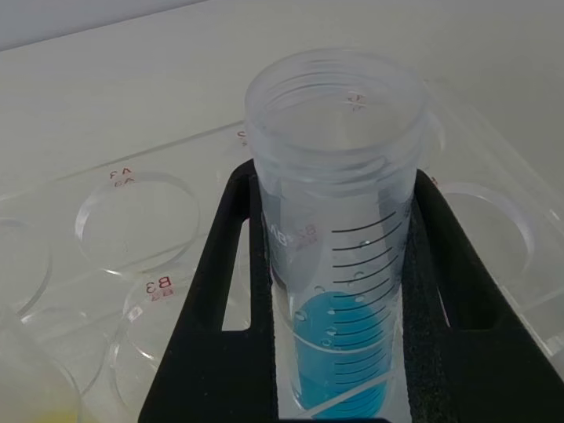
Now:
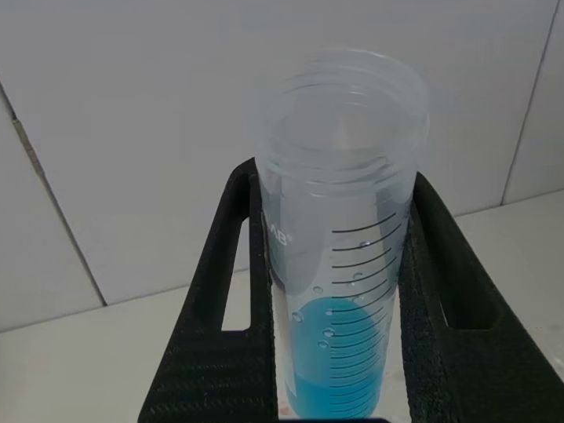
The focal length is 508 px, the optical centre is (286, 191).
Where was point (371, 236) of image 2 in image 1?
moved
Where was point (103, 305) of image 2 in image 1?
out of view
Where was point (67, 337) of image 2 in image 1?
out of view
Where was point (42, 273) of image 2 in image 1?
out of view
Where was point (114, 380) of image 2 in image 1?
out of view
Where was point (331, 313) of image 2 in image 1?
moved
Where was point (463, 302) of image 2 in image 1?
on the gripper
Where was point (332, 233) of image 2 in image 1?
moved
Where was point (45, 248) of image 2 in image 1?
out of view
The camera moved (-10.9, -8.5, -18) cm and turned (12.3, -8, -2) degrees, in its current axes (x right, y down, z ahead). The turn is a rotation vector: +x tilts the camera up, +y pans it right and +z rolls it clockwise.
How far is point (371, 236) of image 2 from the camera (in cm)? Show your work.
In image 1: it moved, so can't triangulate
Estimated depth ≈ 10.3 cm
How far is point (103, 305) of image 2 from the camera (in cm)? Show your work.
In image 1: out of view, so can't triangulate
Estimated depth ≈ 46.3 cm
